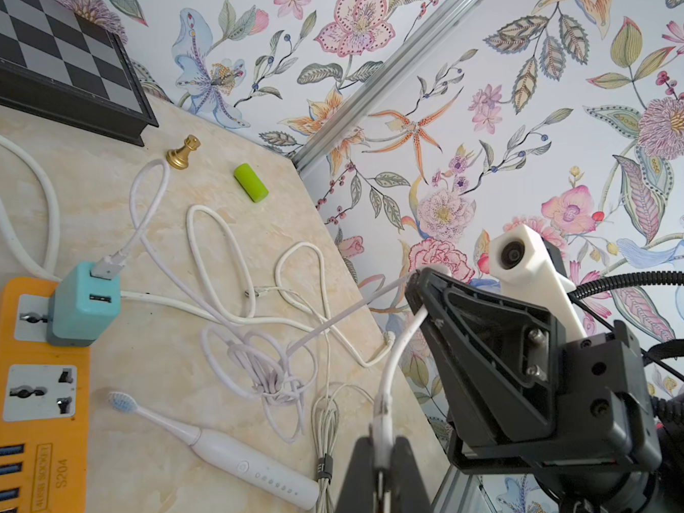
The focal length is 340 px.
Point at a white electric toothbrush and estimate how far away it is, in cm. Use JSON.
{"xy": [214, 446], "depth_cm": 29.6}
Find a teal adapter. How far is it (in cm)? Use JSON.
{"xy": [85, 302], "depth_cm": 22.3}
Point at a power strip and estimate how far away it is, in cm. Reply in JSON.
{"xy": [21, 476], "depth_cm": 19.1}
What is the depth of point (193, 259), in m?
0.417
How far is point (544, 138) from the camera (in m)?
0.672
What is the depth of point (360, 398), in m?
0.534
